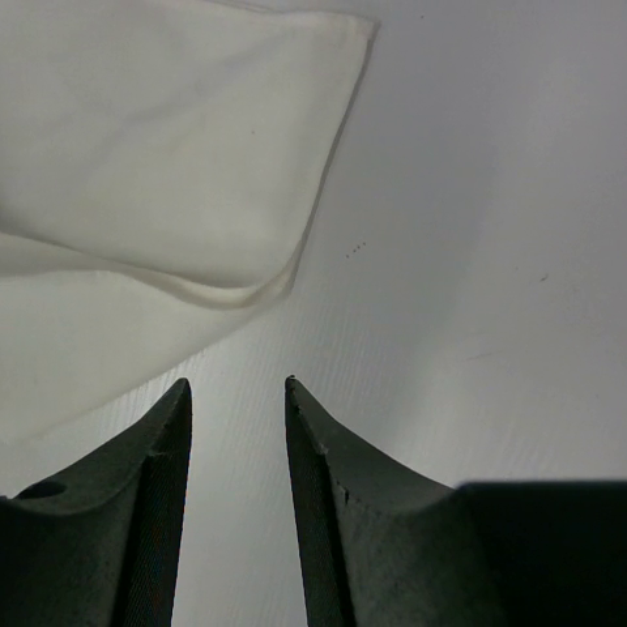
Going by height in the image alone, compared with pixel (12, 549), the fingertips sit higher.
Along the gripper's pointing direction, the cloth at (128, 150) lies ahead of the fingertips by 225 mm.
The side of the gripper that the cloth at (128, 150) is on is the left.
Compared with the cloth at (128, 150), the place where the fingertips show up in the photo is lower.
